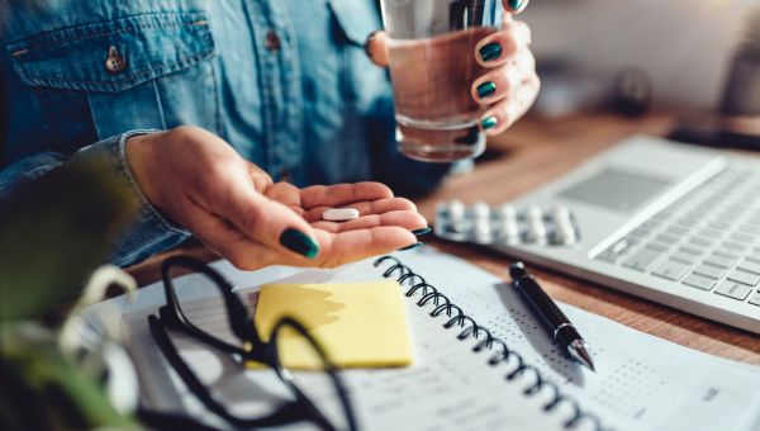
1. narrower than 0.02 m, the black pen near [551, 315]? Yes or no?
Yes.
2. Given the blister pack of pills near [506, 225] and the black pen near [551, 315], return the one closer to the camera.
The black pen.
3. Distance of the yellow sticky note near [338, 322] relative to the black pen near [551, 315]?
0.109 m.
